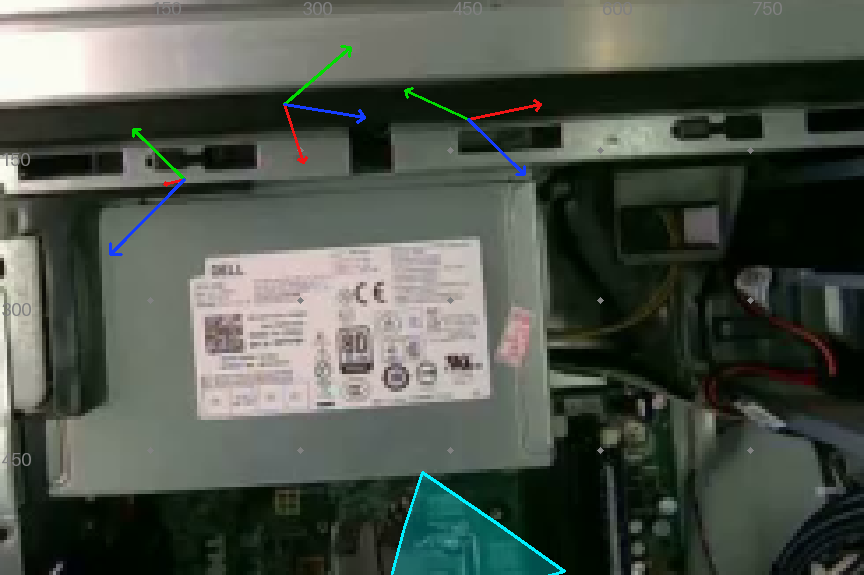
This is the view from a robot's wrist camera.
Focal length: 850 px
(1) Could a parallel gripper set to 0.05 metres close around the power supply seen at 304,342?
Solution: no
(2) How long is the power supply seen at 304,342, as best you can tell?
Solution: around 0.115 metres
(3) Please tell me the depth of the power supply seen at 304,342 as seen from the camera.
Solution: 0.222 metres from the camera.
